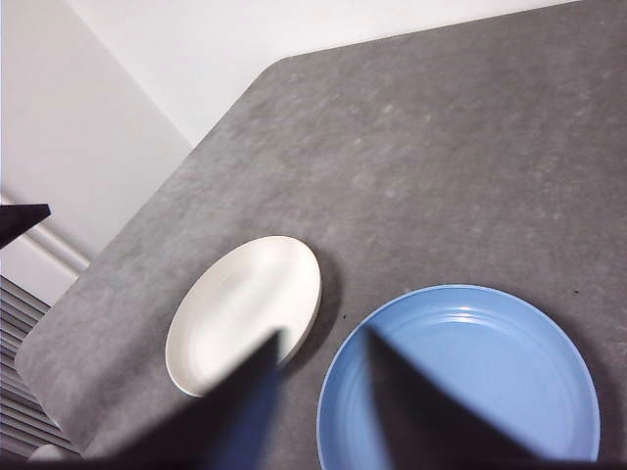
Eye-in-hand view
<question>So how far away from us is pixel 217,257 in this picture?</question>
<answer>24.2 in</answer>
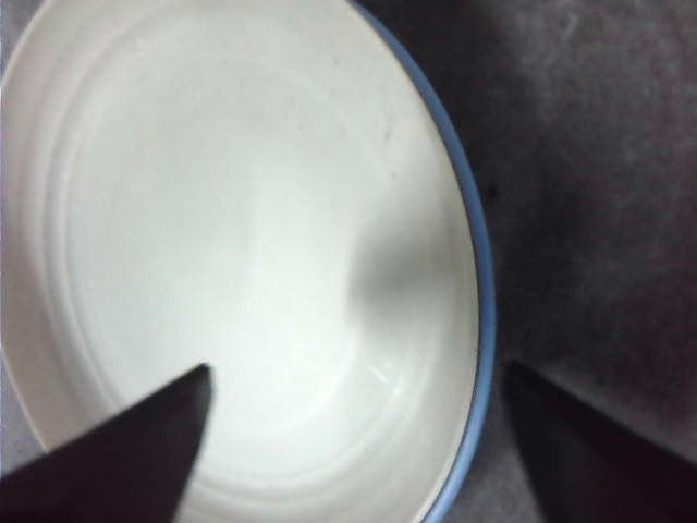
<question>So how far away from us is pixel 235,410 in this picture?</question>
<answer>7.3 in</answer>
